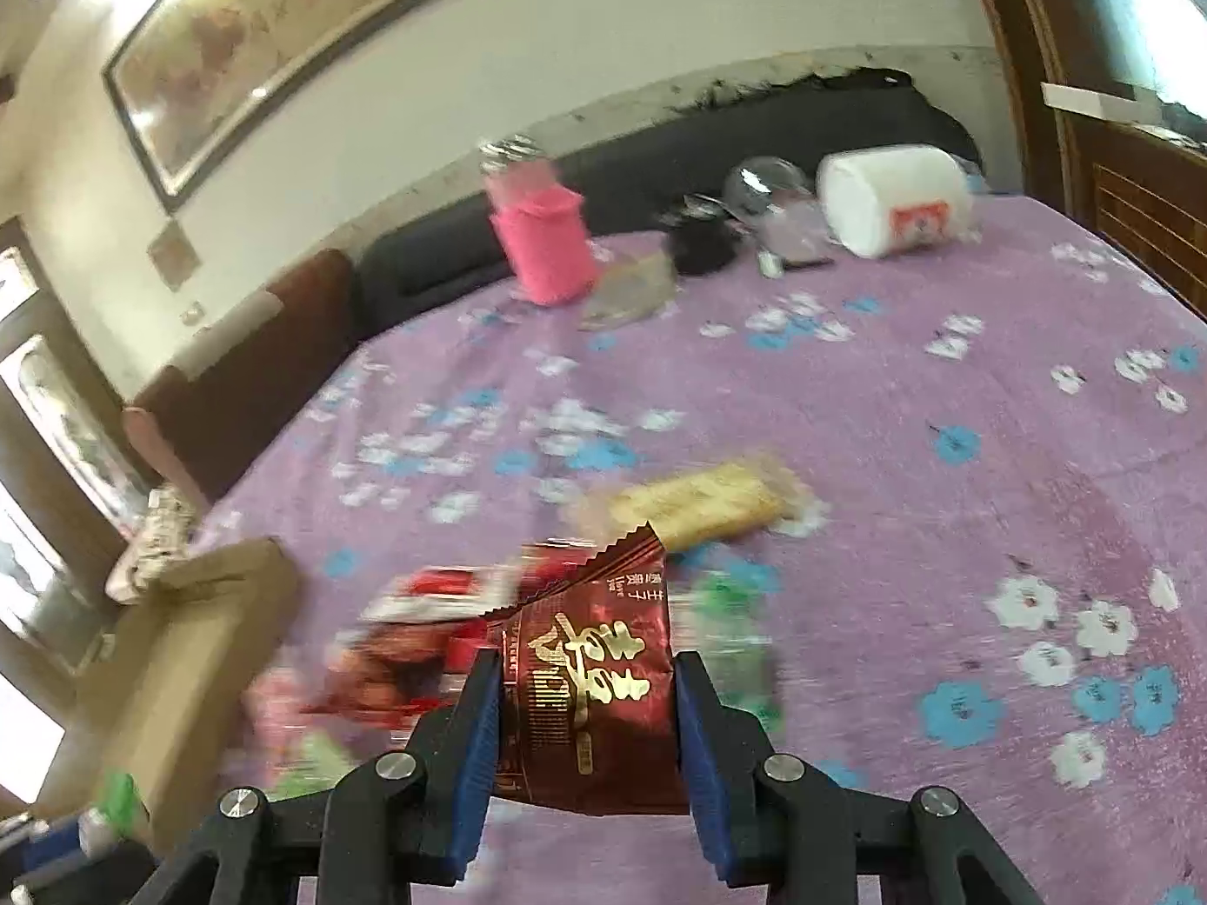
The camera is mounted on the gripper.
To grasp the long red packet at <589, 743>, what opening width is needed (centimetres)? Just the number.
3
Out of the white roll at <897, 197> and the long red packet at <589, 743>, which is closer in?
long red packet
